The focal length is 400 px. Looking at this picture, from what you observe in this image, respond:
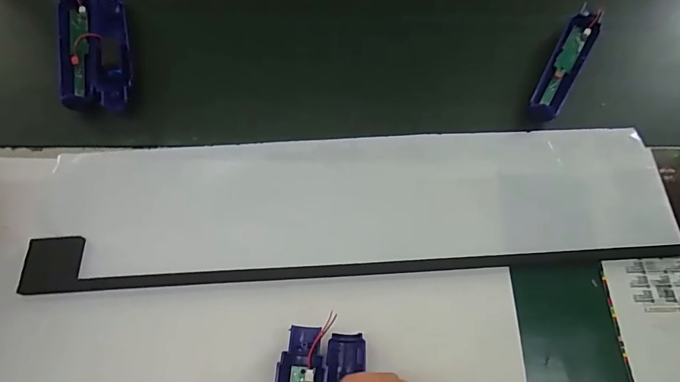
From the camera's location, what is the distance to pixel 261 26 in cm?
53.5

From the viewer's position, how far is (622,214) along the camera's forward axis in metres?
0.384

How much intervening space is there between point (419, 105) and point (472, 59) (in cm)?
9.0

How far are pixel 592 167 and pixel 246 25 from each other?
43.7 centimetres

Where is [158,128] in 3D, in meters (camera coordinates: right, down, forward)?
(-0.207, -0.072, 0.462)

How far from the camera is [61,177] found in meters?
0.397

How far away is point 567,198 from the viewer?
0.387m

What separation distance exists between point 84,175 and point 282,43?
0.968 ft

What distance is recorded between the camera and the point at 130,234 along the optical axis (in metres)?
0.381

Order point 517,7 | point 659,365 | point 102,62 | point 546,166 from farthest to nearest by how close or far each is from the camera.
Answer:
1. point 517,7
2. point 102,62
3. point 546,166
4. point 659,365

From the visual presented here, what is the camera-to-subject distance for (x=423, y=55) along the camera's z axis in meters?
0.564

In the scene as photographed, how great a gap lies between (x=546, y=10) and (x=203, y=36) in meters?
0.426

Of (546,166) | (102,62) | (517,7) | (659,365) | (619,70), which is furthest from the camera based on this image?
(619,70)

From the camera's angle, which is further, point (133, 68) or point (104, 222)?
point (133, 68)

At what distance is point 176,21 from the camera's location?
0.485 m

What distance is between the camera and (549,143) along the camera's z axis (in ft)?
1.329

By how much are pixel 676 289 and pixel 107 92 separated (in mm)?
584

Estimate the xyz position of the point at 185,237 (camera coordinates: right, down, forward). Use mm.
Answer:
(-151, 46, 393)

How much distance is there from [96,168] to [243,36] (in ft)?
0.809

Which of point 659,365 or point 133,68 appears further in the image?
point 133,68

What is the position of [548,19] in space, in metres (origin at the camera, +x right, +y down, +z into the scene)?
(0.259, -0.212, 0.503)

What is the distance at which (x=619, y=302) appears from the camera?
34.9 cm

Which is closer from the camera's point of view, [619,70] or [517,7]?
[517,7]
